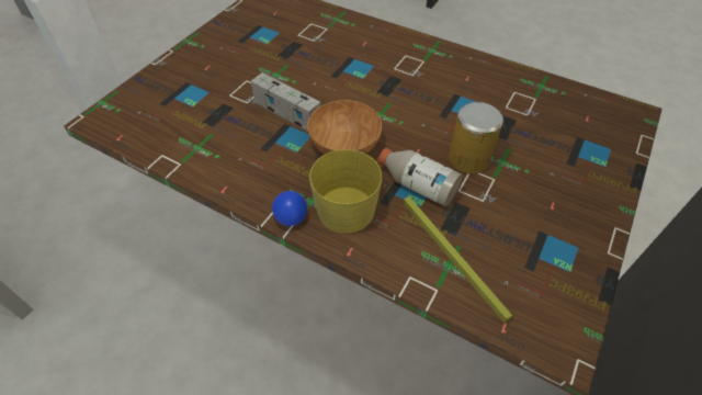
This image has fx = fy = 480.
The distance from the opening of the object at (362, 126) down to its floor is 0.052 m.
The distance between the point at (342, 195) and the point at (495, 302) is 0.303 m.
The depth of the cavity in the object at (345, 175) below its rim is 0.086 m.
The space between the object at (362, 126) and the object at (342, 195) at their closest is 0.030 m.
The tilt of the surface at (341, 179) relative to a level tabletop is 83 degrees.
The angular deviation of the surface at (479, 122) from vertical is 89 degrees.
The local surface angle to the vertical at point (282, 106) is 0 degrees.
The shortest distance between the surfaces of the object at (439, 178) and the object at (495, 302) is 0.014 m.
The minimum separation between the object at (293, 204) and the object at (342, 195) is 0.013 m.
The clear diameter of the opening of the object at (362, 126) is 0.131 m.
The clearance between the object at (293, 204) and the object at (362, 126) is 0.098 m.
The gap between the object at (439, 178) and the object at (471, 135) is 0.038 m.
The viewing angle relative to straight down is 39 degrees.
